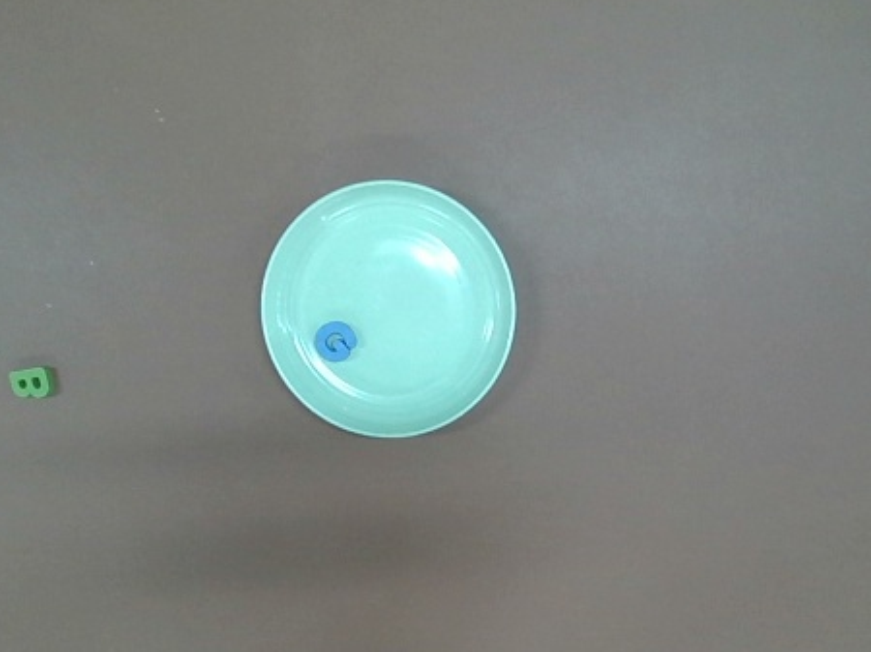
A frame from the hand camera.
Looking through the camera, the green plate is about 0.600 m away.
The green plate is roughly 0.196 m across.
